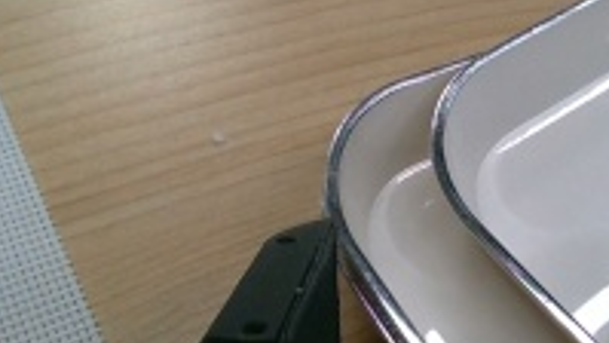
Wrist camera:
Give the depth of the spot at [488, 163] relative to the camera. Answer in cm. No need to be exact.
15 cm
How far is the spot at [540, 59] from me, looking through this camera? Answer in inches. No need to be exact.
6 in
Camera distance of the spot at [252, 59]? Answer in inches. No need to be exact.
7 in
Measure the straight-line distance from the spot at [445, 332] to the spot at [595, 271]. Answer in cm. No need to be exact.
4 cm
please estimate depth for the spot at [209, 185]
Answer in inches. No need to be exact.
6 in
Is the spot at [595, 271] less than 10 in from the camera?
yep
